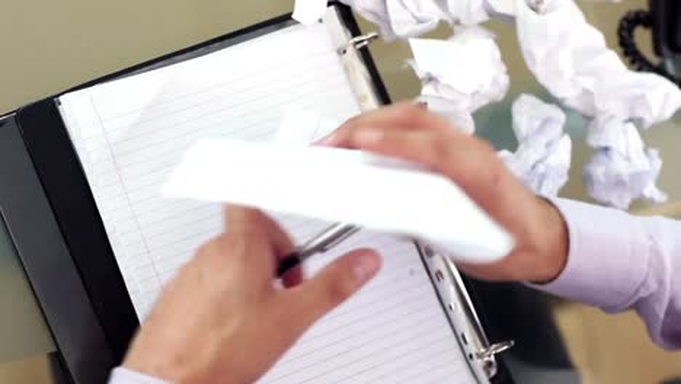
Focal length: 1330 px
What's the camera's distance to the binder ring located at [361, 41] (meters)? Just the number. 0.986
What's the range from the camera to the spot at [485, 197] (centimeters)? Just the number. 81.0
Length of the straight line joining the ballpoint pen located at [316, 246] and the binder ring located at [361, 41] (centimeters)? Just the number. 21.8
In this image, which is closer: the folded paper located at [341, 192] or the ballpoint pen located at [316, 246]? folded paper
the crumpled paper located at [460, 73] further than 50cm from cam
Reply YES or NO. YES.
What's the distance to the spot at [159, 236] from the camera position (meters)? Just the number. 0.927
